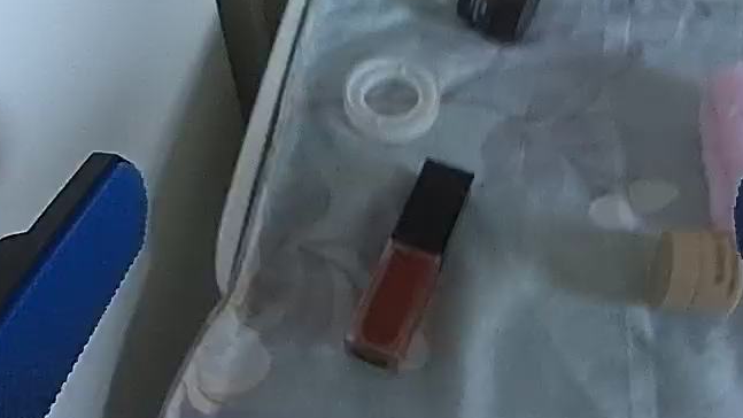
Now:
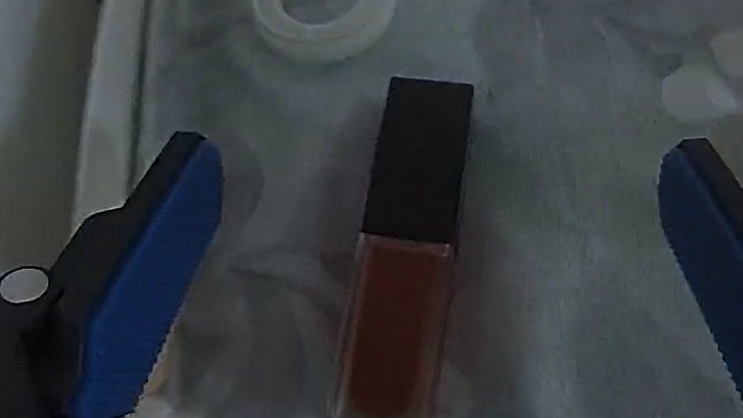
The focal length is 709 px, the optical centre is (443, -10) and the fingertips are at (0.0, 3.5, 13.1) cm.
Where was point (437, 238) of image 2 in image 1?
[436, 253]
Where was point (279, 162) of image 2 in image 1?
[343, 192]
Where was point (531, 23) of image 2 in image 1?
[518, 147]
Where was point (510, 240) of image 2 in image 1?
[473, 271]
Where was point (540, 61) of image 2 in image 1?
[518, 171]
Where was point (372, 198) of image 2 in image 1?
[400, 224]
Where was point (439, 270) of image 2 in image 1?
[428, 276]
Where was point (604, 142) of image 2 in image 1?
[546, 229]
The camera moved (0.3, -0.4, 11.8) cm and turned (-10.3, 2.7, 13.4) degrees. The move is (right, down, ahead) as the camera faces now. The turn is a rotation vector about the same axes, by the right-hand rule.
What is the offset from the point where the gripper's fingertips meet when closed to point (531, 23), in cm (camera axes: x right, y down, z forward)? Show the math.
In image 1: (518, 147)
Lens distortion: too large to triangulate
Estimated depth ≈ 20.5 cm
Right of the camera = (x − centre x) × depth ÷ focal length = (531 − 443) × 20.5 ÷ 709 = 2.5 cm
Down from the camera = (y − centre y) × depth ÷ focal length = (23 − (-10)) × 20.5 ÷ 709 = 1.0 cm
From the fingertips = (right, down, depth) − fingertips = (2.5, 1.0, 20.5) − (0.0, 3.5, 13.1) = (2.5, -2.5, 7.4) cm
Between the fingers? no
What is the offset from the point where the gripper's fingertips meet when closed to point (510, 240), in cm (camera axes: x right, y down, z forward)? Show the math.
In image 1: (473, 271)
Lens distortion: too large to triangulate
Estimated depth ≈ 17.0 cm
Right of the camera ≈ 1.7 cm
Down from the camera ≈ 6.3 cm
From the fingertips = (right, down, depth) − fingertips = (1.7, 6.3, 17.0) − (0.0, 3.5, 13.1) = (1.7, 2.8, 3.9) cm
Between the fingers? no
